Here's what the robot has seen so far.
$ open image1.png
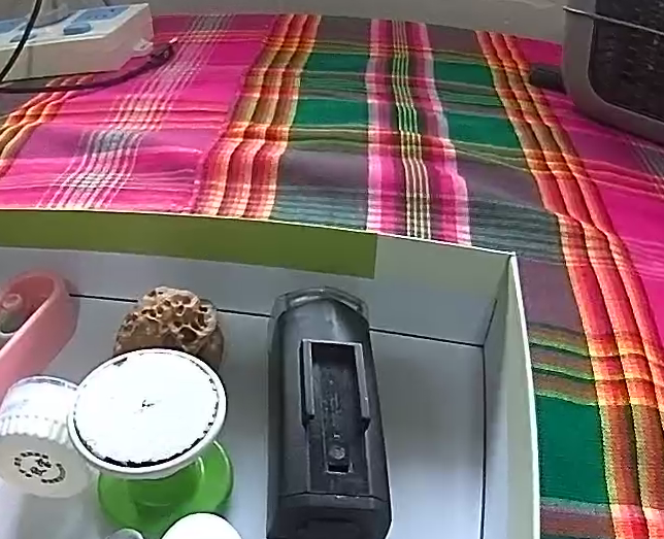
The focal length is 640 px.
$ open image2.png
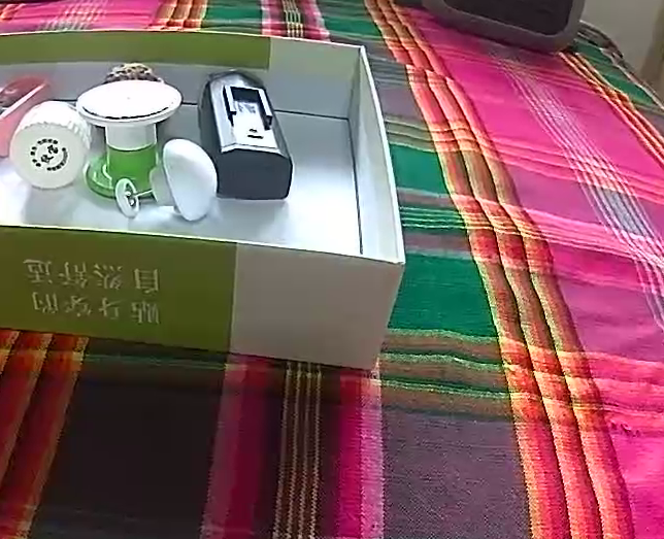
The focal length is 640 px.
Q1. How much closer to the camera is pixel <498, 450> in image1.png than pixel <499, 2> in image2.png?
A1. 26.4 cm.

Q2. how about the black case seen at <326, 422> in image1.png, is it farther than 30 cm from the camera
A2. Nope.

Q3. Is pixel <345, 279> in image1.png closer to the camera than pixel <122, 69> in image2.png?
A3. Yep.

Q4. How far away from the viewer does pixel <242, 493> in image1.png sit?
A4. About 14.5 cm.

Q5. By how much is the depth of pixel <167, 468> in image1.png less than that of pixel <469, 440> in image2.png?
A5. 3.7 cm.

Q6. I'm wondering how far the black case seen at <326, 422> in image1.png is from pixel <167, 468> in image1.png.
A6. About 3.8 cm.

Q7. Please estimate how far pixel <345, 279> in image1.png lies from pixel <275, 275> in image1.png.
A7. About 2.0 cm.

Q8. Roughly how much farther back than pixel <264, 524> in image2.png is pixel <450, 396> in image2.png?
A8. About 3.6 cm.

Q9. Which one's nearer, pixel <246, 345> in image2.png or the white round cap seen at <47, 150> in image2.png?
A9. Pixel <246, 345> in image2.png.

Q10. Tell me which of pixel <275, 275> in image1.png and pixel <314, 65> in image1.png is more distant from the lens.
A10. Pixel <314, 65> in image1.png.

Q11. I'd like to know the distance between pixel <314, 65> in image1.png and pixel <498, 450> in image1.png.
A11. About 28.3 cm.

